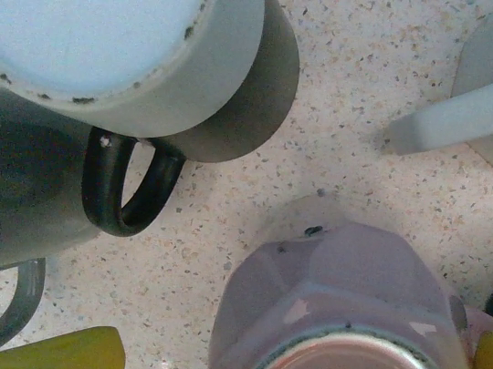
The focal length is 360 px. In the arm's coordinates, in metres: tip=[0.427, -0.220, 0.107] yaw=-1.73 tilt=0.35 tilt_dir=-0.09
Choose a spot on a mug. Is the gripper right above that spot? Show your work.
Mug: pixel (341, 339)
Going straight down, the gripper lands at: (296, 348)
Error right in the image ≈ 0.009 m
Error up in the image ≈ 0.012 m
Image right, in the arm's axes = (cos(yaw), sin(yaw)) = (cos(-1.73), sin(-1.73)) = (-0.159, -0.987)
Image up, in the arm's axes = (-sin(yaw), cos(yaw)) = (0.987, -0.159)
Move = error right * image right + error up * image up = 0.009 * (-0.159, -0.987) + 0.012 * (0.987, -0.159) = (0.010, -0.011) m
Goal = tip + move = (0.427, -0.220) + (0.010, -0.011) = (0.437, -0.231) m
Distance to move = sqrt(0.010^2 + (-0.011)^2) = 0.015 m
Lined up (within 0.02 m)? 0.015 < 0.02, so yes
